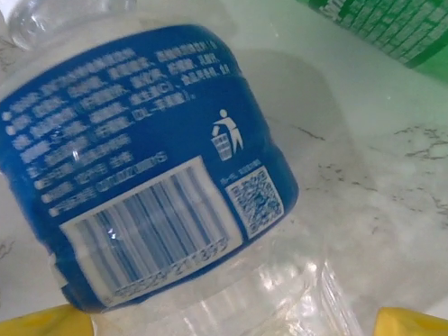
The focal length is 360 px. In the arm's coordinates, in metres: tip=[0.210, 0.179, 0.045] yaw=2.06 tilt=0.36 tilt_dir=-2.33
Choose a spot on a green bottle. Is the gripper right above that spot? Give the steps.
Green bottle: pixel (412, 23)
Where the gripper would land: (244, 281)
Gap right in the image ≈ 0.039 m
Gap up in the image ≈ 0.072 m
Image right, in the arm's axes = (cos(yaw), sin(yaw)) = (cos(2.06), sin(2.06)) = (-0.470, 0.883)
Image up, in the arm's axes = (-sin(yaw), cos(yaw)) = (-0.883, -0.470)
Move = gap right × image right + gap up × image up = 0.039 × (-0.470, 0.883) + 0.072 × (-0.883, -0.470) = (-0.082, 0.001) m
Goal = tip + move = (0.210, 0.179) + (-0.082, 0.001) = (0.128, 0.180) m
Distance to move = √((-0.082)² + 0.001²) = 0.082 m
Lined up (within 0.02 m)? 0.082 ≥ 0.02, so no
